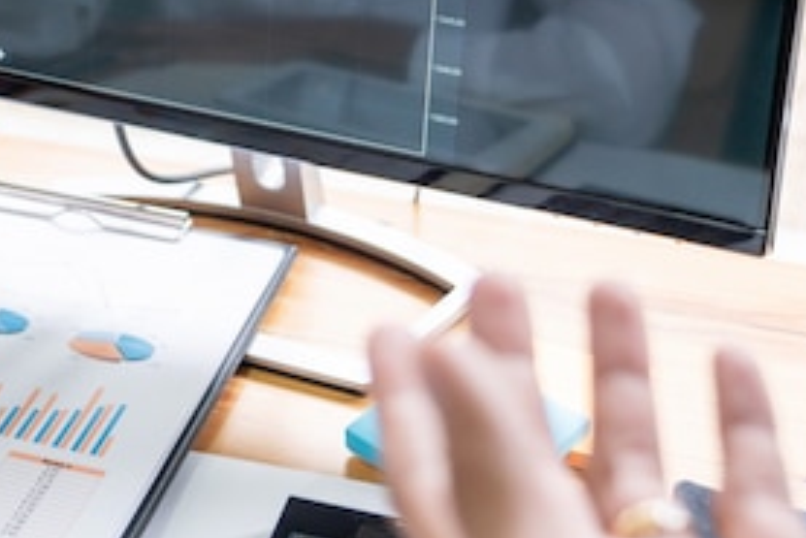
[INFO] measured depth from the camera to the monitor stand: 1.52 m
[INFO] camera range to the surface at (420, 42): 1.39 m
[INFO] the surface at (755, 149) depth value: 1.34 m
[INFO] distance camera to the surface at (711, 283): 1.49 m
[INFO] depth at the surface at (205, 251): 1.48 m
